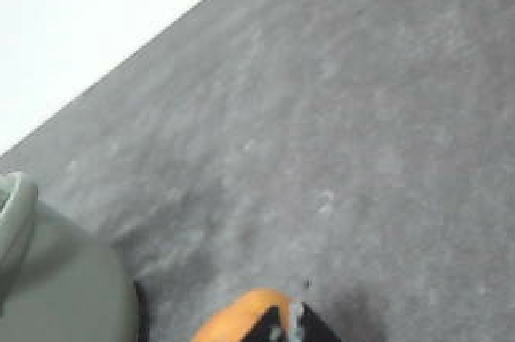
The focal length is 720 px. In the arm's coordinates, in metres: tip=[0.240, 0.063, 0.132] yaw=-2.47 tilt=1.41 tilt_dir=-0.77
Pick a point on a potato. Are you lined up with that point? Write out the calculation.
Potato: at (216, 341)
Where the gripper would land, going straight down: below the picture
Gap right in the picture ≈ -0.073 m
Gap up in the picture ≈ 0.081 m
Picture right, in the arm's axes = (cos(yaw), sin(yaw)) = (cos(-2.47), sin(-2.47)) = (-0.783, -0.622)
Picture up, in the arm's axes = (-sin(yaw), cos(yaw)) = (0.622, -0.783)
Move = gap right × picture right + gap up × picture up = -0.073 × (-0.783, -0.622) + 0.081 × (0.622, -0.783) = (0.108, -0.018) m
Target = tip + move = (0.240, 0.063) + (0.108, -0.018) = (0.348, 0.045) m
Length of the move = √(0.108² + (-0.018)²) = 0.109 m
Lined up (within 0.02 m)? 0.109 ≥ 0.02, so no
